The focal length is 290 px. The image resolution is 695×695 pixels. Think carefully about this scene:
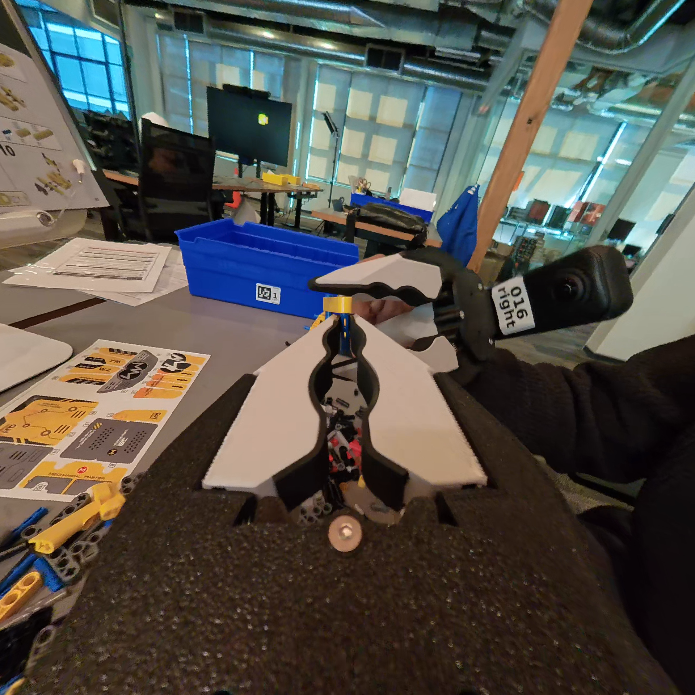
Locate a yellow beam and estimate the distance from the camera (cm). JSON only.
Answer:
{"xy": [337, 304], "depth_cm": 14.0}

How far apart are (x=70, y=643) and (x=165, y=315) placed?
451 millimetres

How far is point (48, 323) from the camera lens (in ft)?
1.167

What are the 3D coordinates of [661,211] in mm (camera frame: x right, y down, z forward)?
(4196, -1821, 3896)

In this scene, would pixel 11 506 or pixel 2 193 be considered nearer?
pixel 11 506

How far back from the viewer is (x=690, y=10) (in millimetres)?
2539

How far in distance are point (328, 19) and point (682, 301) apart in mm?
5362

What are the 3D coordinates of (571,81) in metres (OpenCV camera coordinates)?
(3.074, -3.639, 3.997)

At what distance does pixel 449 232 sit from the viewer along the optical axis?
180.4 centimetres

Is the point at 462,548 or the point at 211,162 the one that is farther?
the point at 211,162

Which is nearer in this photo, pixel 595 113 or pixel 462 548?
pixel 462 548

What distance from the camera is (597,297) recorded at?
168 millimetres

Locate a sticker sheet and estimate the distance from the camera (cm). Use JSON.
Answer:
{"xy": [94, 413], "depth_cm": 25.8}

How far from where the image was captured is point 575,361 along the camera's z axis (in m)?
2.519

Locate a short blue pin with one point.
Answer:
(344, 336)

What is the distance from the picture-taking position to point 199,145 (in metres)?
1.772

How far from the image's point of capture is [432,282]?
19.8 centimetres

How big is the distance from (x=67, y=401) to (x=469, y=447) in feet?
1.126

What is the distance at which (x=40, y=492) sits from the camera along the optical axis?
0.646 ft

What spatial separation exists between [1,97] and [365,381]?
384 millimetres

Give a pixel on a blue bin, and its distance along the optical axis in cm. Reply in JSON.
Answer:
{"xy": [263, 259], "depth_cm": 45.0}
